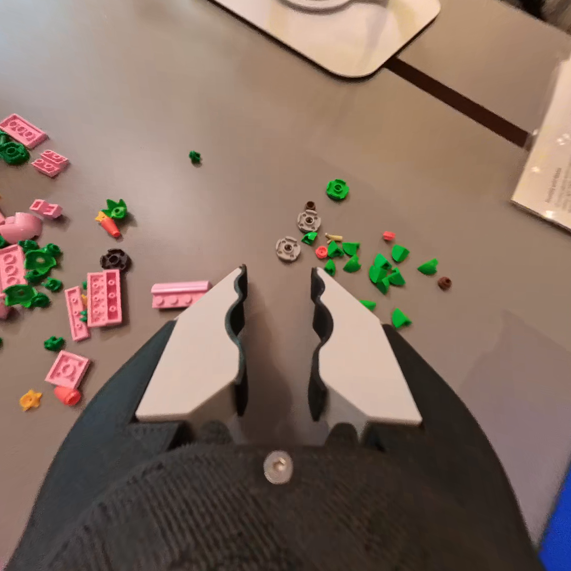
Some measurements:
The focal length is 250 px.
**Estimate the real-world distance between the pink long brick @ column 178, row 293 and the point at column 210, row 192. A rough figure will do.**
approximately 0.08 metres

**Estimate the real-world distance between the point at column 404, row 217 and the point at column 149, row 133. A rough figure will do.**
approximately 0.20 metres

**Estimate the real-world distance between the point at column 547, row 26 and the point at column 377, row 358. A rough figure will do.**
approximately 0.42 metres

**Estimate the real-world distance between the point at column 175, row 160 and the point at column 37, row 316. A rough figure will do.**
approximately 0.13 metres

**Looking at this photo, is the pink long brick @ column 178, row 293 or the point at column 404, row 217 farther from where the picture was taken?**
the point at column 404, row 217

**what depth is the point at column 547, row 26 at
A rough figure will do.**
approximately 0.27 metres

